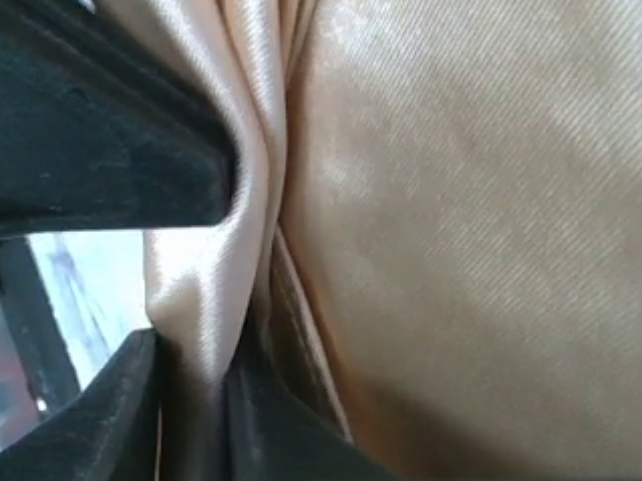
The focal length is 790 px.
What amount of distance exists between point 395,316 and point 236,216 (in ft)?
0.09

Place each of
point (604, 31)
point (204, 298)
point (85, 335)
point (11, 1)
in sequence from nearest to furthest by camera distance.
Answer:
point (604, 31), point (11, 1), point (204, 298), point (85, 335)

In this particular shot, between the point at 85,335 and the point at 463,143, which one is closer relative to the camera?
the point at 463,143

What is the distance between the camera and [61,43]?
3.83 inches

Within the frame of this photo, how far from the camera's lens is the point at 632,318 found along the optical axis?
78 millimetres

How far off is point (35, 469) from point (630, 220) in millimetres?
64

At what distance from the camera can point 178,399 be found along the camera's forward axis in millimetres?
127

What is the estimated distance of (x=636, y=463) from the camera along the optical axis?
0.08m

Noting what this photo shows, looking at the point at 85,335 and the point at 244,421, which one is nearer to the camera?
the point at 244,421

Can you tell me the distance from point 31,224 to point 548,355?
0.07 meters

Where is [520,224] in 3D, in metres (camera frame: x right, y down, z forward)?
(0.021, -0.002, 0.086)

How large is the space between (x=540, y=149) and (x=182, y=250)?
0.190ft

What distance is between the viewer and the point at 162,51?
0.11 meters

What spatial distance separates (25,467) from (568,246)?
0.06 meters

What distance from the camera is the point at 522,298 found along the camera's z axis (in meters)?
0.09

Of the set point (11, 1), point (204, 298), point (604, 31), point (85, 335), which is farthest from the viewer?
point (85, 335)

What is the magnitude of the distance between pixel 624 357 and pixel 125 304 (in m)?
0.17

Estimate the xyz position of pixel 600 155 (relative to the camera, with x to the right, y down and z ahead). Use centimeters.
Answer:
(2.5, -0.8, 7.5)

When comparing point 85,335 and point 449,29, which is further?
point 85,335

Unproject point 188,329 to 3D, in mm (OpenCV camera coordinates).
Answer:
(-21, 14, 124)

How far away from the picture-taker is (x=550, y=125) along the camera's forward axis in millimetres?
79

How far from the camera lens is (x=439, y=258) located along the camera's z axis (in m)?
0.10

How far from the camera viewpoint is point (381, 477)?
0.267ft
